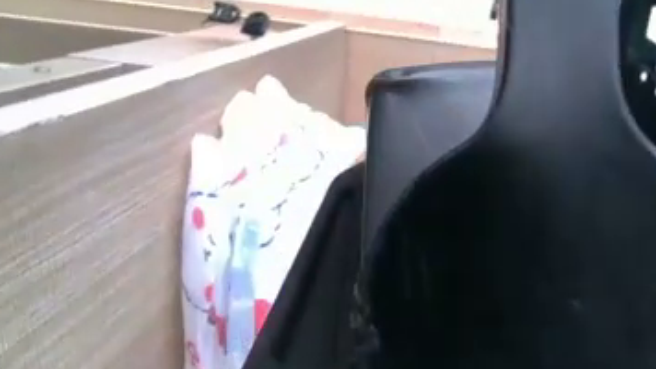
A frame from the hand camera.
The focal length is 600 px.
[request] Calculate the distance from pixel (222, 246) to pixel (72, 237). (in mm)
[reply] approx 90 mm
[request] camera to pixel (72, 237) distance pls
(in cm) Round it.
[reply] It's 32 cm away.
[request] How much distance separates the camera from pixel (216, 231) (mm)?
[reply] Its depth is about 382 mm.
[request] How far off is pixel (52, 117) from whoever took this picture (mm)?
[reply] The camera is 291 mm from pixel (52, 117).
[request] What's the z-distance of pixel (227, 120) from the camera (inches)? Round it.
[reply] 17 in or so.
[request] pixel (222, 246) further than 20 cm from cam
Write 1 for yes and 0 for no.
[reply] 1
